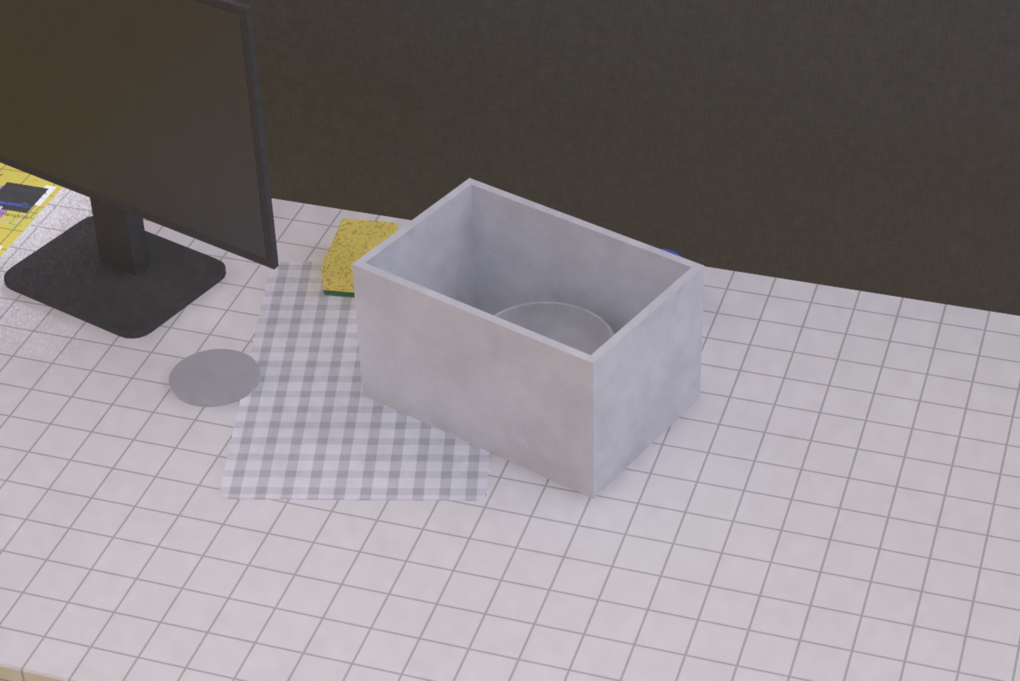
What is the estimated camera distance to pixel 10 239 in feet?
12.242

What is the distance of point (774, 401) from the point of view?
2289 millimetres

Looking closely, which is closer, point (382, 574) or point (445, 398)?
point (382, 574)

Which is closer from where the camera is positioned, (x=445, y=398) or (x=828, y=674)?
(x=828, y=674)

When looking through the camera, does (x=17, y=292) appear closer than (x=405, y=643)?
No

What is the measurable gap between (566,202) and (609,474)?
749 mm

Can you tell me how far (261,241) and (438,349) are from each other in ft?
0.826

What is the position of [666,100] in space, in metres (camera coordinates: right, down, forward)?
(0.197, -0.302, 2.716)

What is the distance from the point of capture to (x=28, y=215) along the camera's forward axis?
3.792 meters

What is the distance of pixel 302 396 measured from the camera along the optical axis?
2.313 meters

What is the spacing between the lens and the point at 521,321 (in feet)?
7.551

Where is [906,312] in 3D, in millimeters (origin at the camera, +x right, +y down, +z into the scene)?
(444, -31, 2412)

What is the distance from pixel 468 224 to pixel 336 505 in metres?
0.368

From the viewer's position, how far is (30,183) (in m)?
3.879

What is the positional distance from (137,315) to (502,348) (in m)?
0.506

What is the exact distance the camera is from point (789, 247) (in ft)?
9.143

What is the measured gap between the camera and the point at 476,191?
2.330 meters

